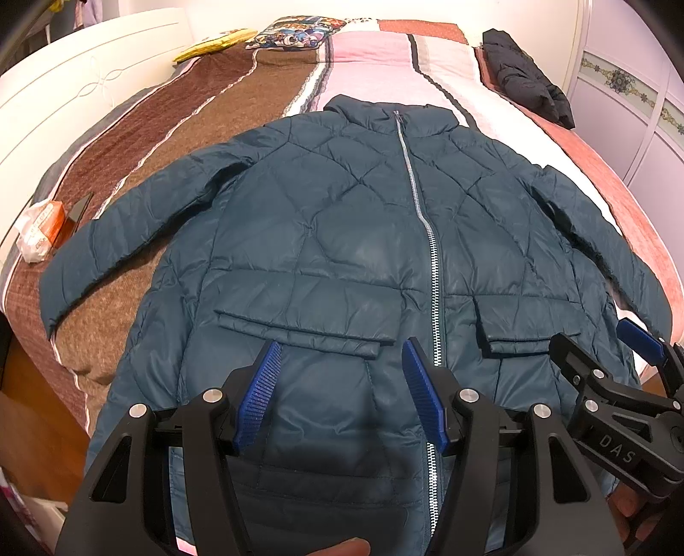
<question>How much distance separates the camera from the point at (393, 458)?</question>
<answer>5.8 inches</answer>
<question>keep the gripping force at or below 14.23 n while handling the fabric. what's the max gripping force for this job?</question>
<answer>it's 14.23 n.</answer>
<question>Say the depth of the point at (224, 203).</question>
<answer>10.5 inches</answer>
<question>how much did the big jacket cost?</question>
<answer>i can't tell its price from the photo.</answer>
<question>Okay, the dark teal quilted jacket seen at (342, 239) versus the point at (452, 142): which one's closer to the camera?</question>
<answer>the dark teal quilted jacket seen at (342, 239)</answer>
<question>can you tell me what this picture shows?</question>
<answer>a puffy quilted jacket is spread out flat on a bed with a striped cover, with black and blue gripper jaws in the foreground.</answer>
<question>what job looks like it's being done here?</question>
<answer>it looks like someone is about to handle or fold the jacket laid out on the bed.</answer>
